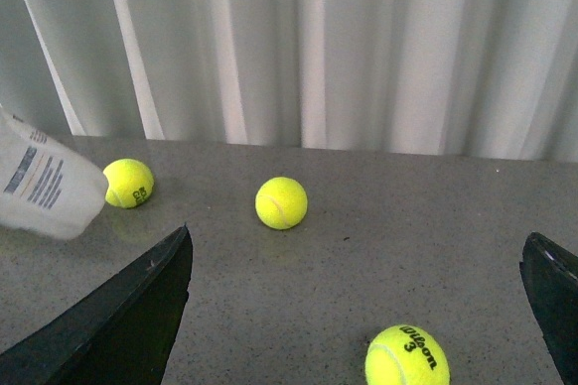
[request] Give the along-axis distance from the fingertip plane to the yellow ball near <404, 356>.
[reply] Around 108 mm.
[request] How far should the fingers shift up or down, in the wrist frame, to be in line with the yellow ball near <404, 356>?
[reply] Down 218 mm.
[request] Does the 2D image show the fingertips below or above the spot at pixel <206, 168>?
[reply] Below.
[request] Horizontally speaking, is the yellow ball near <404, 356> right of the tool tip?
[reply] Yes.
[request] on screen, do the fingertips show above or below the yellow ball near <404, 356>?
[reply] Above.
